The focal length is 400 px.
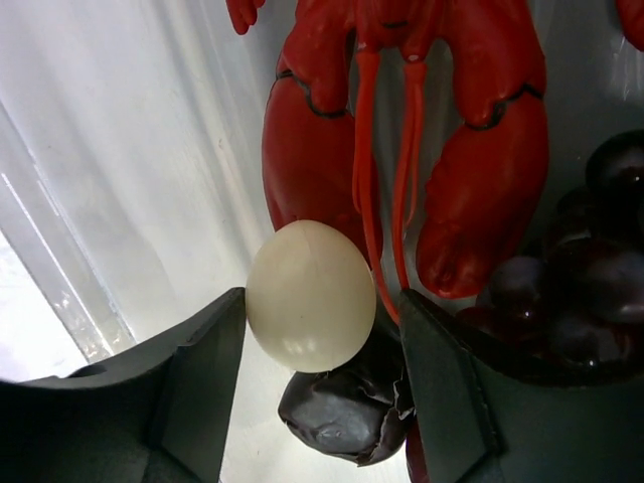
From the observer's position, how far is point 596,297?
0.092 m

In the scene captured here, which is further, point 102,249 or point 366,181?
point 102,249

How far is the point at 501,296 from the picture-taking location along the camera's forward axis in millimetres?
117

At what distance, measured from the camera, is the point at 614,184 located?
3.98 inches

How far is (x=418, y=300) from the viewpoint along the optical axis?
0.127 meters

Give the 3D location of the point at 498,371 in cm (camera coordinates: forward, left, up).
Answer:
(7.1, -3.1, -2.3)

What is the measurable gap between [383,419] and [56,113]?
0.207 m

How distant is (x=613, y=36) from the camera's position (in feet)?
0.334

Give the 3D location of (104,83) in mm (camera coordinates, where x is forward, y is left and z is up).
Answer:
(174, 99, 73)

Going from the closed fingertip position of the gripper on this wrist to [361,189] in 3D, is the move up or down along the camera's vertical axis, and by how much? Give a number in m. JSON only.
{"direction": "up", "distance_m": 0.037}

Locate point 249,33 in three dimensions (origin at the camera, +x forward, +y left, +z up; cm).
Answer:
(14.2, 2.8, 7.7)

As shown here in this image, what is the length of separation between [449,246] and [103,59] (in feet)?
0.535

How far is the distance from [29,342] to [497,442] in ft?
1.246

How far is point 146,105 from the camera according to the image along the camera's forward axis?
172 millimetres

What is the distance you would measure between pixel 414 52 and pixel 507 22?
22mm

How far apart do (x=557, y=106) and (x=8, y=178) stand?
0.913 feet

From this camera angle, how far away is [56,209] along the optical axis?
22.8 centimetres

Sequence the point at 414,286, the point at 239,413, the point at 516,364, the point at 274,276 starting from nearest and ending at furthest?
the point at 516,364
the point at 274,276
the point at 414,286
the point at 239,413

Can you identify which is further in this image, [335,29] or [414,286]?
[414,286]

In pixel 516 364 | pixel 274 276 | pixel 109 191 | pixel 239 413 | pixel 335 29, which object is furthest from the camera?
pixel 239 413

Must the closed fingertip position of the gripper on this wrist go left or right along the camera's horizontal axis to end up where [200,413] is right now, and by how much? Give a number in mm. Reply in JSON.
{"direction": "left", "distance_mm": 29}

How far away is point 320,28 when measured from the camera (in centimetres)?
10.7

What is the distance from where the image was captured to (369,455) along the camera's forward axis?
159 mm

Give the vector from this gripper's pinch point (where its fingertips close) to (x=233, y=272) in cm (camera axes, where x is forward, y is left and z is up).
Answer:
(5.7, 4.6, 0.6)

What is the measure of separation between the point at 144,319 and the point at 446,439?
0.216m

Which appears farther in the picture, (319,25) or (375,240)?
(375,240)

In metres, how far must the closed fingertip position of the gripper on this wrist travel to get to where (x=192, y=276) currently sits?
0.099
